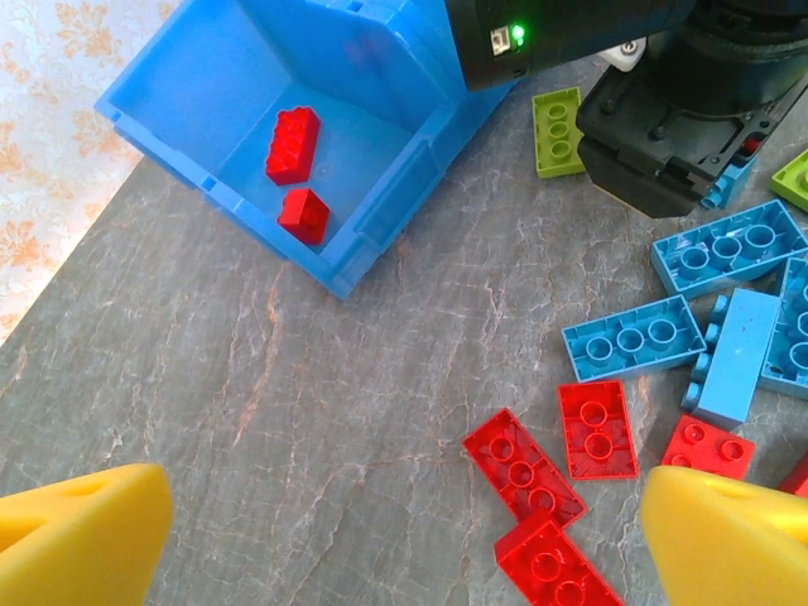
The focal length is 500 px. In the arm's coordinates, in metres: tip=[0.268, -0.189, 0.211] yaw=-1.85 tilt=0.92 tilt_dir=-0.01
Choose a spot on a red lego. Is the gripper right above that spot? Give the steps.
Red lego: at (520, 472)
Spot straight below the gripper: (527, 511)
Offset right in the picture ≈ -0.003 m
Offset up in the picture ≈ 0.019 m
Picture right, in the arm's axes = (cos(yaw), sin(yaw)) = (cos(-1.85), sin(-1.85)) = (-0.276, -0.961)
Picture up, in the arm's axes = (-sin(yaw), cos(yaw)) = (0.961, -0.276)
Move = offset right · picture right + offset up · picture up = -0.003 · (-0.276, -0.961) + 0.019 · (0.961, -0.276) = (0.019, -0.002) m
Target = tip + move = (0.268, -0.189) + (0.019, -0.002) = (0.287, -0.191) m
Distance to move = √(0.019² + (-0.002)²) = 0.019 m
Lined up (within 0.02 m)? 0.019 < 0.02, so yes
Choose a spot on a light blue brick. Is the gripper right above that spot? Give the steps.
Light blue brick: at (725, 375)
Spot straight below the gripper: (527, 511)
Offset right in the picture ≈ 0.097 m
Offset up in the picture ≈ 0.056 m
Picture right, in the arm's axes = (cos(yaw), sin(yaw)) = (cos(-1.85), sin(-1.85)) = (-0.276, -0.961)
Picture up, in the arm's axes = (-sin(yaw), cos(yaw)) = (0.961, -0.276)
Move = offset right · picture right + offset up · picture up = 0.097 · (-0.276, -0.961) + 0.056 · (0.961, -0.276) = (0.027, -0.109) m
Target = tip + move = (0.268, -0.189) + (0.027, -0.109) = (0.295, -0.298) m
Distance to move = √(0.027² + (-0.109)²) = 0.112 m
Lined up (within 0.02 m)? 0.112 ≥ 0.02, so no
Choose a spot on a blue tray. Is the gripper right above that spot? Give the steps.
Blue tray: at (197, 101)
Spot straight below the gripper: (527, 511)
Offset right in the picture ≈ -0.236 m
Offset up in the picture ≈ 0.325 m
Picture right, in the arm's axes = (cos(yaw), sin(yaw)) = (cos(-1.85), sin(-1.85)) = (-0.276, -0.961)
Picture up, in the arm's axes = (-sin(yaw), cos(yaw)) = (0.961, -0.276)
Move = offset right · picture right + offset up · picture up = -0.236 · (-0.276, -0.961) + 0.325 · (0.961, -0.276) = (0.377, 0.137) m
Target = tip + move = (0.268, -0.189) + (0.377, 0.137) = (0.645, -0.052) m
Distance to move = √(0.377² + 0.137²) = 0.401 m
Lined up (within 0.02 m)? 0.401 ≥ 0.02, so no
